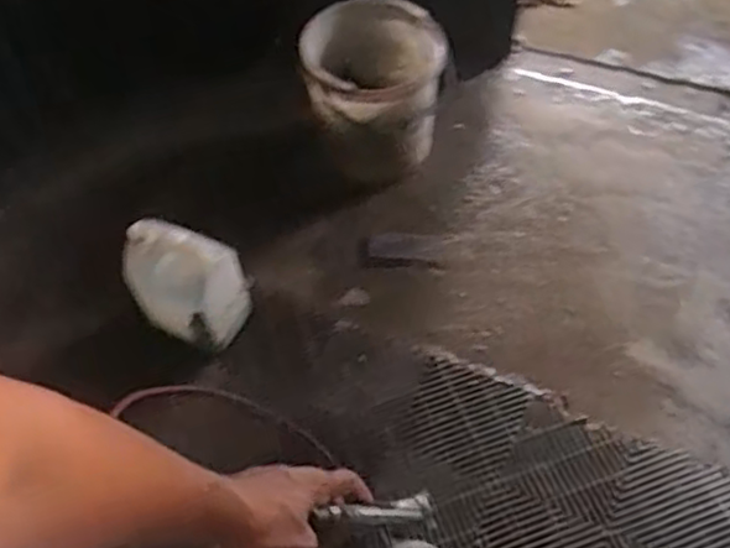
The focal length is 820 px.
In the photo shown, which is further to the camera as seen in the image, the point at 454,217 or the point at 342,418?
the point at 454,217

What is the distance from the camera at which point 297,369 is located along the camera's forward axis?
5.191ft

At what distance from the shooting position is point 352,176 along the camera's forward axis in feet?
6.206

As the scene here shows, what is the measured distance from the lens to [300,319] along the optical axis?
167.4 cm

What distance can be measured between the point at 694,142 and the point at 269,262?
1.013m

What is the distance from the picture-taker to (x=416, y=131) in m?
1.783

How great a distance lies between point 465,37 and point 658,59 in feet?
1.586

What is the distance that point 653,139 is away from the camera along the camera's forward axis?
6.265 feet

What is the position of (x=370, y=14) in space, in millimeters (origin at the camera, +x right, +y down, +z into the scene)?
(11, -538, 1705)

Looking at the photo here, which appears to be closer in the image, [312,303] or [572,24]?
[312,303]

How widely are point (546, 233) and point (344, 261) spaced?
44.0 centimetres

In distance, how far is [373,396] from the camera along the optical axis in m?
1.542

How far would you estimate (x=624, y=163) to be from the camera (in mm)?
1871

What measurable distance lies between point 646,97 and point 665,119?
84 millimetres

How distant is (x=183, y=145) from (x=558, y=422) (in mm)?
1055

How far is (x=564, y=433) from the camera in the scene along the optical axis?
1516 mm

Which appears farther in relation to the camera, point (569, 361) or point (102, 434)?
point (569, 361)

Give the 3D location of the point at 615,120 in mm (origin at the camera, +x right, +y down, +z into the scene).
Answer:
(591, -362, 1952)

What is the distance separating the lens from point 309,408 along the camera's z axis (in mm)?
1519

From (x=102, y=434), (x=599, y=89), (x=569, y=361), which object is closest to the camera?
(x=102, y=434)

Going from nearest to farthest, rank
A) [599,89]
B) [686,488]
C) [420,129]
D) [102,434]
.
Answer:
[102,434]
[686,488]
[420,129]
[599,89]

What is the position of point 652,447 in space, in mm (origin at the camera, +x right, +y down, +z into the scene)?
(518, 312, 1496)

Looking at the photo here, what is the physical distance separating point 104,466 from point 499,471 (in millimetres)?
1150
